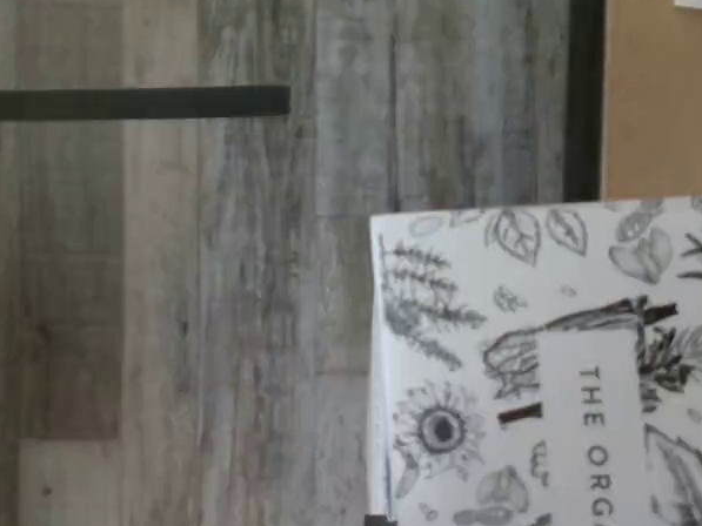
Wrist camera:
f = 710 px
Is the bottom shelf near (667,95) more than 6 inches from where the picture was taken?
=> Yes.
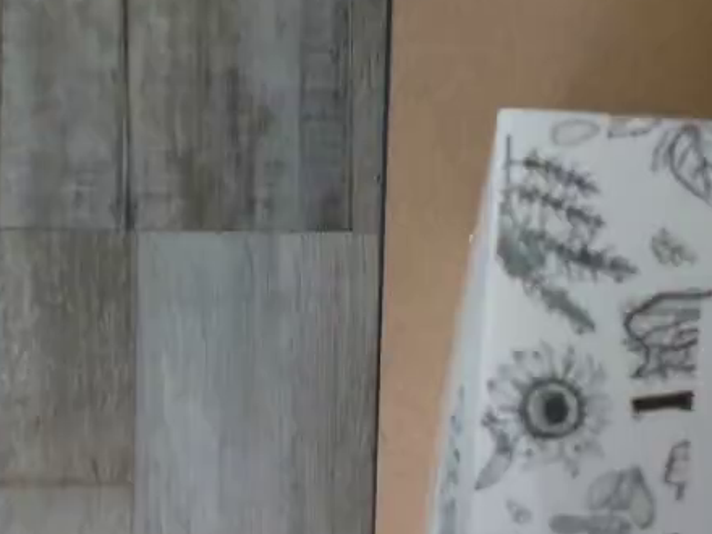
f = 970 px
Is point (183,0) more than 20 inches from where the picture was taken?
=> No.
